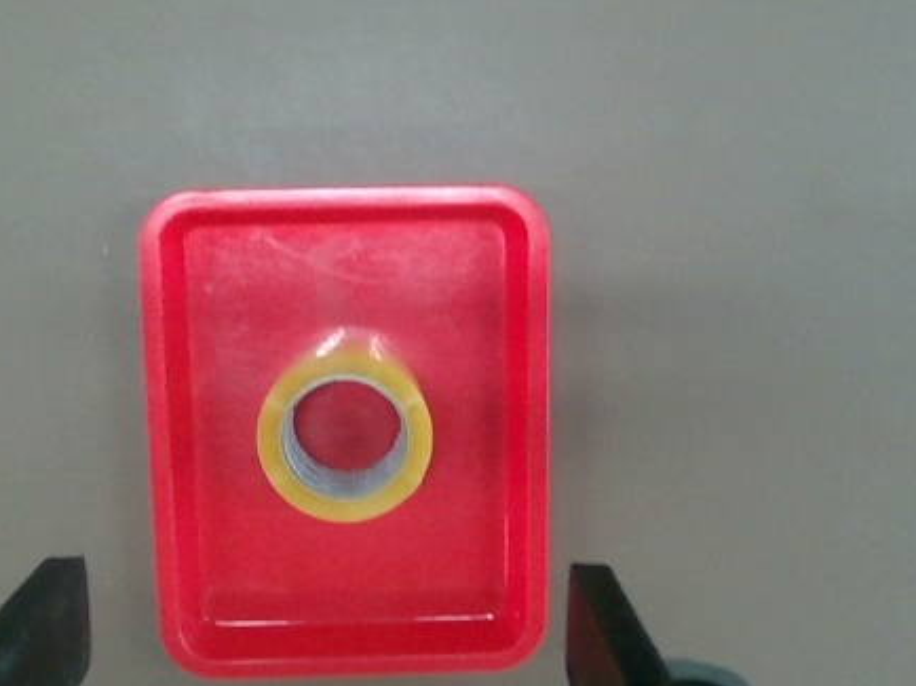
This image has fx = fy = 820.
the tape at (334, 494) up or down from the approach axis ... down
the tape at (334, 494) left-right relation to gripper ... left
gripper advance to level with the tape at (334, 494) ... 35.4 centimetres
